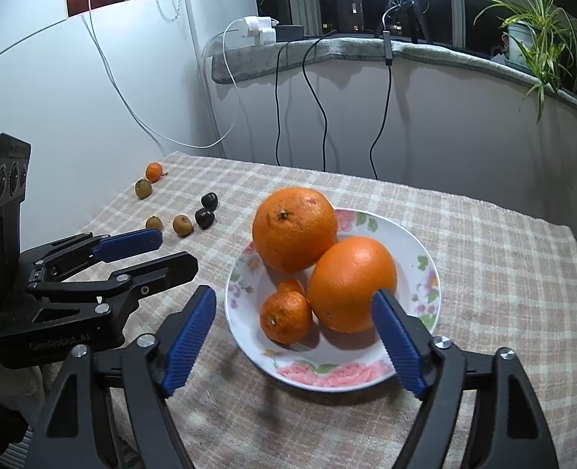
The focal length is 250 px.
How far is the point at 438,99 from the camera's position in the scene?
13.95 inches

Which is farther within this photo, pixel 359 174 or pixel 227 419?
pixel 359 174

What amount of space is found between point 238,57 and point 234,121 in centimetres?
18.0

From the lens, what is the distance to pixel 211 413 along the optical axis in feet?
0.509

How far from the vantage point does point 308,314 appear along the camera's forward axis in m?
0.172

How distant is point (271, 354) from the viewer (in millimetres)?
166

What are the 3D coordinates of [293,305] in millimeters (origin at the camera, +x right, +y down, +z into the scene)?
(3, 50, 172)

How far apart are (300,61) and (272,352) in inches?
19.69

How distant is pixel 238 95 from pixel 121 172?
0.329 m

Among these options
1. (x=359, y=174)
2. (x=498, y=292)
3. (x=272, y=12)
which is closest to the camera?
(x=498, y=292)

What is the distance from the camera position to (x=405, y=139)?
445 millimetres

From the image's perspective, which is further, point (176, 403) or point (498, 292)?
point (498, 292)

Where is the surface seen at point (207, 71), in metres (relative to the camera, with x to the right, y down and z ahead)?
(-0.209, -0.414, 0.519)

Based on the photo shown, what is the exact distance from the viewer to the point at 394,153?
0.478 m

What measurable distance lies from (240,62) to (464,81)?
0.472 metres

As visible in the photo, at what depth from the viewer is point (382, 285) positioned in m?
0.158

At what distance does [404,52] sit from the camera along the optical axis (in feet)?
1.038
